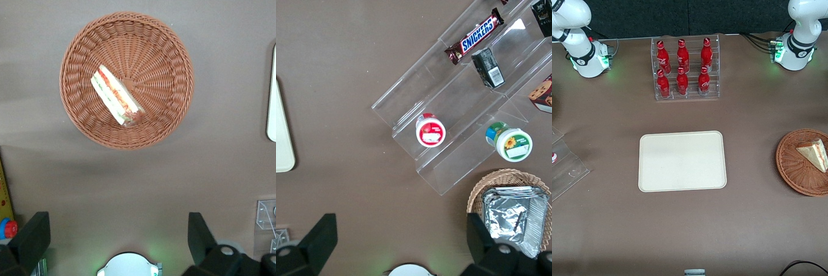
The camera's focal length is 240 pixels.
Less than 0.2 m from the camera: is that where the sandwich at [116, 96] is?
1: Yes
2: No
2: No
Less than 0.3 m from the camera: is that where the point at [54, 272] is?
1: No
2: Yes
1: No
Less than 0.5 m from the camera: is that where the tabletop at [215, 167] is?
1: No
2: Yes
1: No
Less than 0.2 m from the camera: is that where the basket at [161, 46] is?
1: No
2: Yes
1: No
Less than 0.3 m from the camera: is that where the point at [212, 107] is?
1: Yes
2: No
2: No
